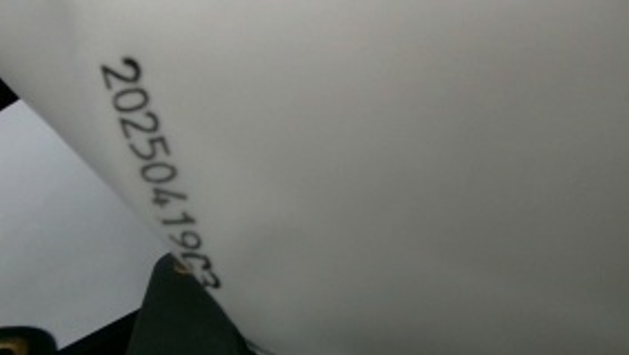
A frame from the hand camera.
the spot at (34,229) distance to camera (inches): 9.8
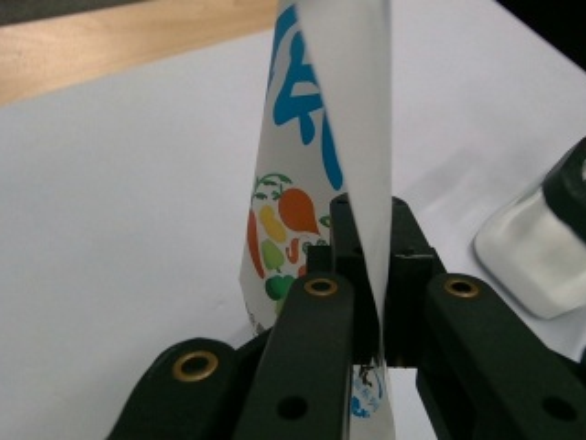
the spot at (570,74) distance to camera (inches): 17.3
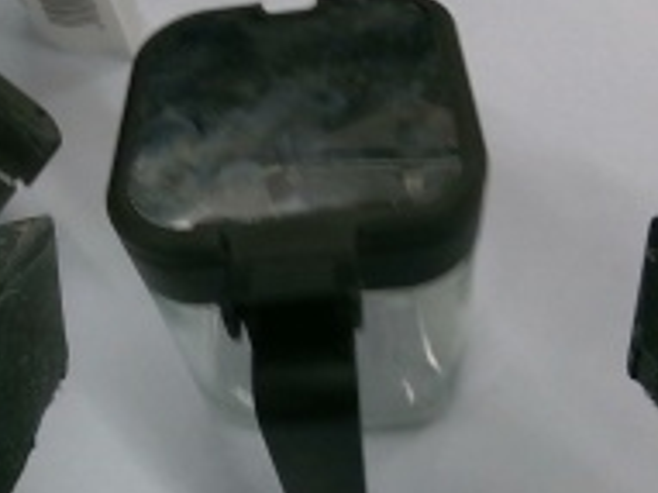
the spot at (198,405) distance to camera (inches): 8.3
